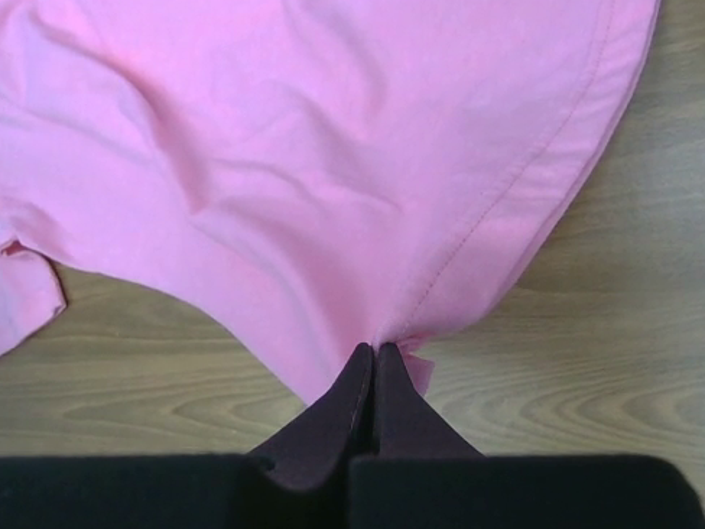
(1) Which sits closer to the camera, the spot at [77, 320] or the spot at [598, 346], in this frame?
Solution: spot at [598, 346]
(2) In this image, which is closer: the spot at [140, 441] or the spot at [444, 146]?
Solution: spot at [444, 146]
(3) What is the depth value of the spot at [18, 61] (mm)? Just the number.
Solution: 381
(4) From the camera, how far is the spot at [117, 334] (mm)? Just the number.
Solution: 374
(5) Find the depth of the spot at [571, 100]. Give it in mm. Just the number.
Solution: 246
